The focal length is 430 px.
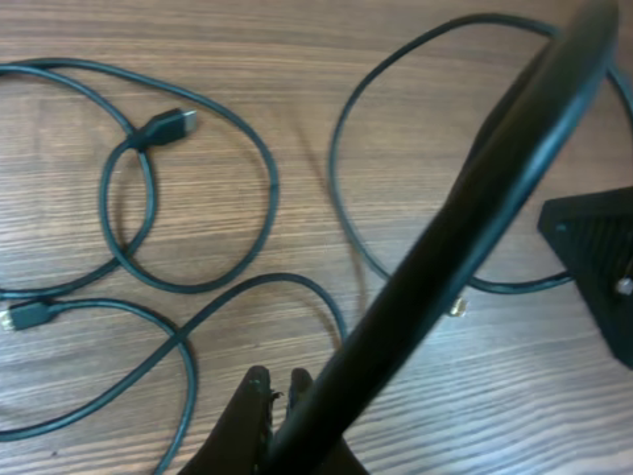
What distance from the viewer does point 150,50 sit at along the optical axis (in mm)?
305

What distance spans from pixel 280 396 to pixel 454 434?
14.7cm

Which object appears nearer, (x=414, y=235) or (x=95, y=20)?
(x=95, y=20)

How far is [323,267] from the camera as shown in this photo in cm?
32.4

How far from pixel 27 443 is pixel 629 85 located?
64.7 cm

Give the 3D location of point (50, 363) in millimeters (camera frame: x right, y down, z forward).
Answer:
(-160, 76, 243)

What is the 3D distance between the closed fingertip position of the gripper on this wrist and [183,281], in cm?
20.5

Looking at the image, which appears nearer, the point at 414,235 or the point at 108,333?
the point at 108,333

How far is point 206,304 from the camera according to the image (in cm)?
28.6

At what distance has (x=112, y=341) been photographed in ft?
0.849

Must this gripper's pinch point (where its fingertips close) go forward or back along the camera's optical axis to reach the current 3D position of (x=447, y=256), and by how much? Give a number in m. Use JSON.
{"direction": "back", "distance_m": 0.042}

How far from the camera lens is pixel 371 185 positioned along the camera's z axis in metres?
0.355

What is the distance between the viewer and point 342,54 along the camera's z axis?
0.370 metres

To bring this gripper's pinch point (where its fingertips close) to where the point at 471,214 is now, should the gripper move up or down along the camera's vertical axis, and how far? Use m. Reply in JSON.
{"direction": "up", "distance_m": 0.037}

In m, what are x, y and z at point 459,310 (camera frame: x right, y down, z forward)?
(0.117, 0.060, 0.361)

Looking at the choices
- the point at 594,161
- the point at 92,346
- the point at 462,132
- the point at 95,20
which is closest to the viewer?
the point at 92,346

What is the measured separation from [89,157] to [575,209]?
0.912 ft

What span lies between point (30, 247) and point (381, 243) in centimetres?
24.9

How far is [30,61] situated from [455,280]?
12.77 inches

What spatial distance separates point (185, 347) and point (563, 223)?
0.728ft

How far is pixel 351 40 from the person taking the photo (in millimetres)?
377

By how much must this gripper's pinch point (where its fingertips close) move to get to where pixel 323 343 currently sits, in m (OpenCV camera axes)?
(0.014, 0.043, 0.218)

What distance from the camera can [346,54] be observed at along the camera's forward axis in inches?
14.61

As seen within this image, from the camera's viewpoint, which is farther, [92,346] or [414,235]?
[414,235]

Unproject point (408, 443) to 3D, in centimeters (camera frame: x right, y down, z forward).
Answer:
(6.8, 15.4, 32.3)

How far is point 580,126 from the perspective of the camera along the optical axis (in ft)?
1.536

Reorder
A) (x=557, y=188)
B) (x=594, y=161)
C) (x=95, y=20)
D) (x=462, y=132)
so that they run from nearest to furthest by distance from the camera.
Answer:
(x=95, y=20) → (x=462, y=132) → (x=557, y=188) → (x=594, y=161)
